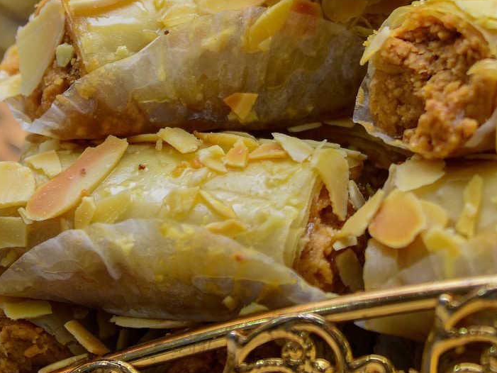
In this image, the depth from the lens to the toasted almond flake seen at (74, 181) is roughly 253 mm.
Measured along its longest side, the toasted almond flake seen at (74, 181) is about 18 mm.
